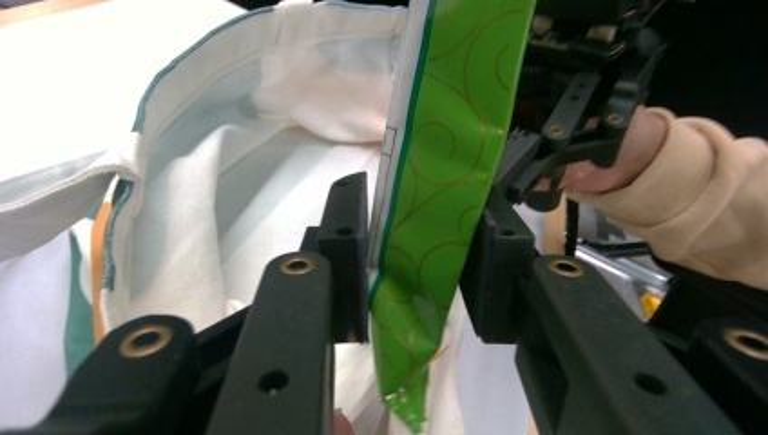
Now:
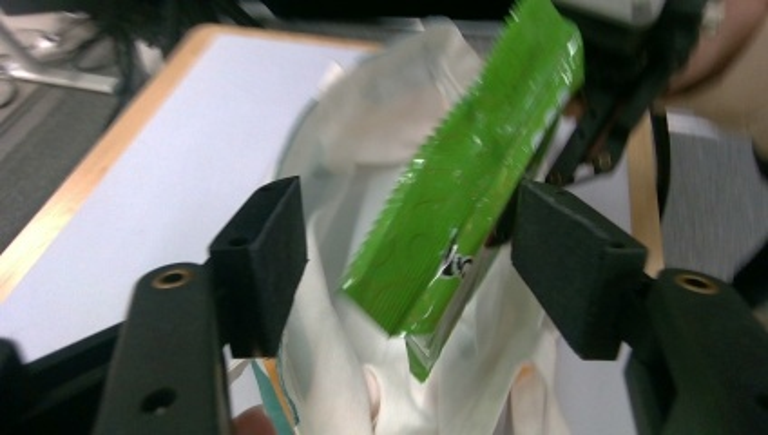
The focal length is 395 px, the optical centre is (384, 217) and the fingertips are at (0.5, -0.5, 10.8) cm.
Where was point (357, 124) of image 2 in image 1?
[305, 77]
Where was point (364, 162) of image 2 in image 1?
[299, 122]
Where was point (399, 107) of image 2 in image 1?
[351, 83]
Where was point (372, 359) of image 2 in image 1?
[238, 297]
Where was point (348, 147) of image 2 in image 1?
[288, 97]
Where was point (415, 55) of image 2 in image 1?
[381, 36]
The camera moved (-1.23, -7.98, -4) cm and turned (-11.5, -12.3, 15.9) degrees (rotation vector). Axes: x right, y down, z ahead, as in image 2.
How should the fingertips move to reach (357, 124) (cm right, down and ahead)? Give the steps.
In image 1: (305, 77)
Lens distortion: small
Corrected for the turn = (305, 77) rotated by (11.5, 12.3, -15.9) degrees = (338, 5)
Shift in y = 5 − 124 = -119 px
Pixels from centre = 5 − 217 = -212 px
Depth = (focal length × move down − pixels from centre × move ahead) ÷ shift = (395 × (-7.98) − (-212) × (-4)) ÷ (-119) = (-3152.1 − 848) ÷ (-119) = -4000.1 ÷ (-119) = 33.6 cm
Right of the camera = (x − centre x) × depth ÷ focal length = (357 − 384) × 33.6 ÷ 395 = -2.3 cm
Down from the camera = (y − centre y) × depth ÷ focal length = (124 − 217) × 33.6 ÷ 395 = -7.9 cm
Offset = (right, down, depth) − fingertips = (-2.3, -7.9, 33.6) − (0.5, -0.5, 10.8) = (-2.8, -7.4, 22.8) cm
Would the fingertips close on that exact spot? no
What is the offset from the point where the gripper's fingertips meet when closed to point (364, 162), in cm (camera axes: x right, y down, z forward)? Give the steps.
In image 1: (299, 122)
Lens distortion: small
Corrected for the turn = (299, 122) rotated by (11.5, 12.3, -15.9) degrees = (347, 55)
Shift in y = 55 − 162 = -107 px
Pixels from centre = 55 − 217 = -162 px
Depth = (focal length × move down − pixels from centre × move ahead) ÷ shift = (395 × (-7.98) − (-162) × (-4)) ÷ (-107) = (-3152.1 − 648) ÷ (-107) = -3800.1 ÷ (-107) = 35.5 cm
Right of the camera = (x − centre x) × depth ÷ focal length = (364 − 384) × 35.5 ÷ 395 = -1.8 cm
Down from the camera = (y − centre y) × depth ÷ focal length = (162 − 217) × 35.5 ÷ 395 = -4.9 cm
Offset = (right, down, depth) − fingertips = (-1.8, -4.9, 35.5) − (0.5, -0.5, 10.8) = (-2.3, -4.4, 24.7) cm
Would the fingertips close on that exact spot? no
